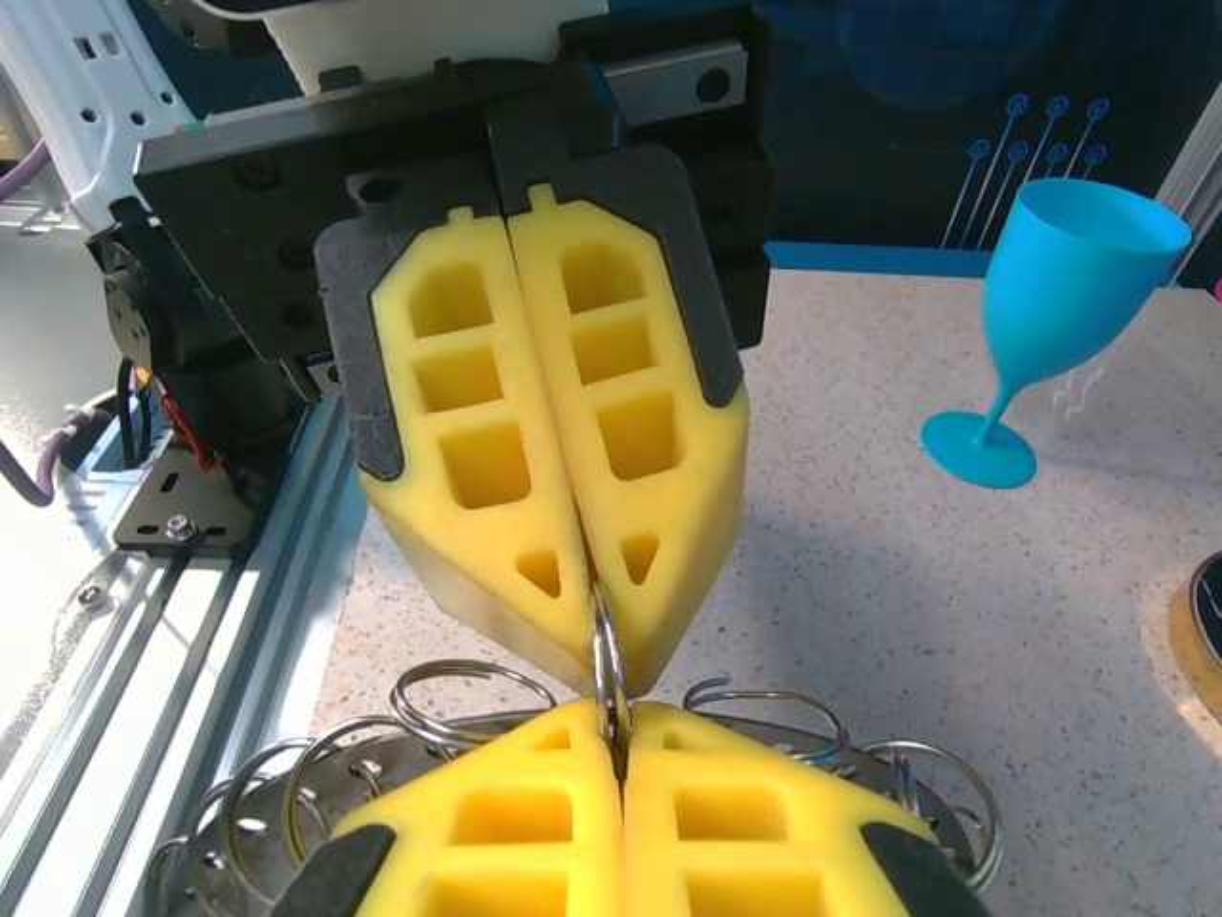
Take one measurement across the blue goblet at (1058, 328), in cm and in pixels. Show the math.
True span ≈ 18.2 cm
Edges: (994, 487), (1115, 188)
Span in pixels = √((1115 − 994)² + (487 − 188)²) = 323 px
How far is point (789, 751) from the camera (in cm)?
32.5
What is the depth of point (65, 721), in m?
0.32
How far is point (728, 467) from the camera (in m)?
0.10
